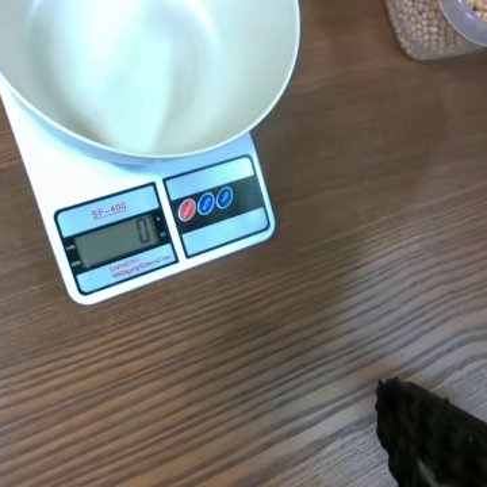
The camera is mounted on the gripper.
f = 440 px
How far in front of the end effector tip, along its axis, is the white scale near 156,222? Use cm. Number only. 19.5
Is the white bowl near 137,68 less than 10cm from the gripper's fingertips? No.
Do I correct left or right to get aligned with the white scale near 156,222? left
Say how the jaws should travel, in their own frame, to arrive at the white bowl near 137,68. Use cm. 3.0 to the left, 5.0 up and 22.6 forward
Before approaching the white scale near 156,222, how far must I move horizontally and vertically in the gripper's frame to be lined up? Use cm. 1.9 to the left and 4.2 down
